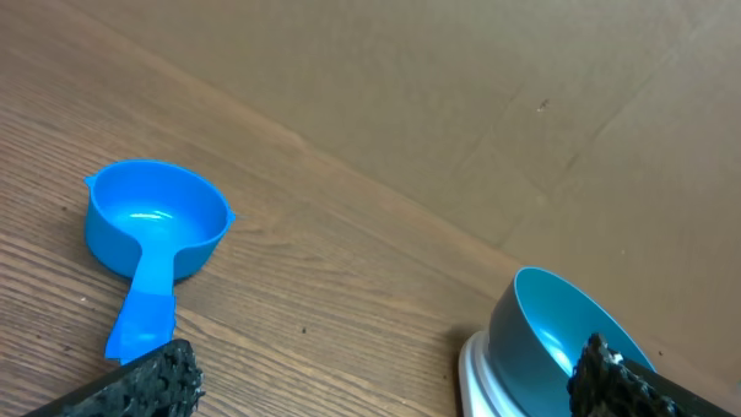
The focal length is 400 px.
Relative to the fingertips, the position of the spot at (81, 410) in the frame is lower.
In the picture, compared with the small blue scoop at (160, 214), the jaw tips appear lower.
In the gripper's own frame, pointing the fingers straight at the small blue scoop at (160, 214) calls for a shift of 18cm to the left and 6cm down.
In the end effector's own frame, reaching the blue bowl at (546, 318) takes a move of 16cm to the right, 21cm down and 26cm forward.
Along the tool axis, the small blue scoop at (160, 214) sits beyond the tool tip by 21cm.
